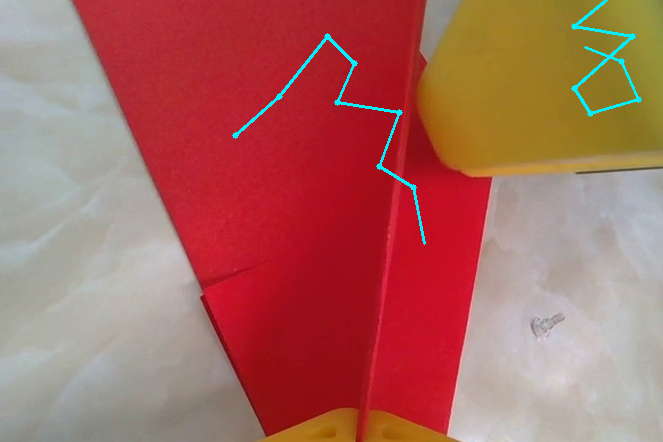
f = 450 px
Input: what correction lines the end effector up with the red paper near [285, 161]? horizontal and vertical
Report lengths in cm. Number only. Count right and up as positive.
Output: -2.1, 4.4
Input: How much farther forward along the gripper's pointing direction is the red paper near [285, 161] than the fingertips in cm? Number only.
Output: 5.2
